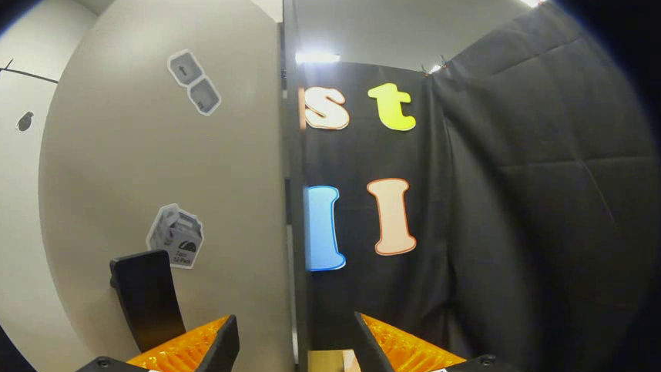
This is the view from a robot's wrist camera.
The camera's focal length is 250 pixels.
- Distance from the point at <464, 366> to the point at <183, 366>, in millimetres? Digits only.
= 121
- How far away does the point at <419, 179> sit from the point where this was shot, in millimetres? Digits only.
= 921
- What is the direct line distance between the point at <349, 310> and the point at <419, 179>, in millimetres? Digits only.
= 618
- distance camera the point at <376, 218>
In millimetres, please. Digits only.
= 857
